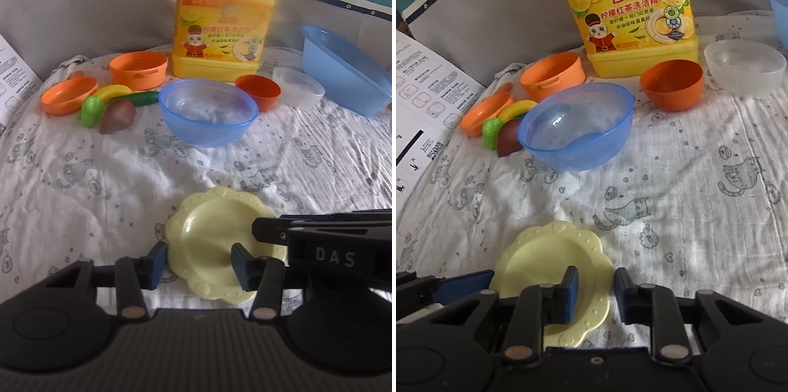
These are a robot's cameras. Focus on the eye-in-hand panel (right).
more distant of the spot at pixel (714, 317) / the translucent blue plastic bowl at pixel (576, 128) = translucent blue plastic bowl at pixel (576, 128)
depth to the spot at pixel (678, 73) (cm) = 25.2
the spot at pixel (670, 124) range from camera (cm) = 24.1
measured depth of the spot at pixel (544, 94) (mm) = 328
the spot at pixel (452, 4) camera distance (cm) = 41.3
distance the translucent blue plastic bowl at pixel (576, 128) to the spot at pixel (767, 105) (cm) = 20.3
